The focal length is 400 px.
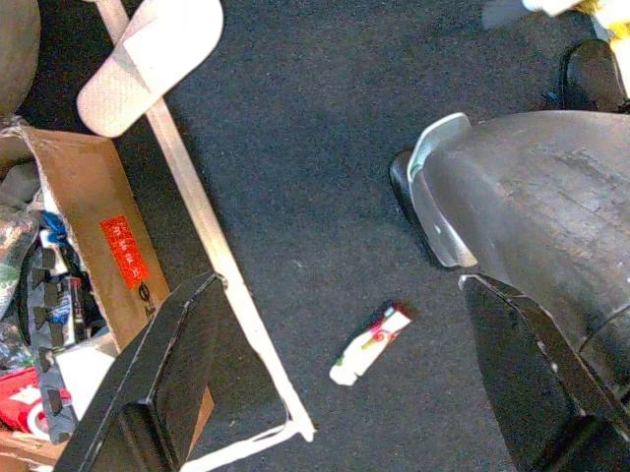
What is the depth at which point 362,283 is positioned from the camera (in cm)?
62.0

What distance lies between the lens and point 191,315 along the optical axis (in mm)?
84

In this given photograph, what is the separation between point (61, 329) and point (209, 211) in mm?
248

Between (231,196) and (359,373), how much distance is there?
33.5cm

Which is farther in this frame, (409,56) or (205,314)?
(409,56)

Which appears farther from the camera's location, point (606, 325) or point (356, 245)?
point (356, 245)

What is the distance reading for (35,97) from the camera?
0.590 m

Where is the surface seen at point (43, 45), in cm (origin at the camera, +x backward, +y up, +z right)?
(-57.9, 27.8, -39.4)

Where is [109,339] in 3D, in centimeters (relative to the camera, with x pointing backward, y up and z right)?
(-48.7, -12.4, -25.1)

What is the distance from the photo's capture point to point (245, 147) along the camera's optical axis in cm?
59.8

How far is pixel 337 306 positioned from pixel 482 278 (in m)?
0.536

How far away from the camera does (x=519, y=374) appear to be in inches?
3.17

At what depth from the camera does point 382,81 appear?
0.576 m

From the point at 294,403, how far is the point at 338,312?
175 millimetres

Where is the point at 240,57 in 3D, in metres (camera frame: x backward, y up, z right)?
(-0.579, 0.260, -0.110)

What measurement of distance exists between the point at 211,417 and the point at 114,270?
319mm

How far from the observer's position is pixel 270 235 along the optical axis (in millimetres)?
616

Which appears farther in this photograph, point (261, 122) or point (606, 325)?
point (261, 122)

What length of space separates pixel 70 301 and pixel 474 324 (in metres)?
0.567

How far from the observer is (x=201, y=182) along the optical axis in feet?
1.992

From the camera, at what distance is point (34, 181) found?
0.529 meters
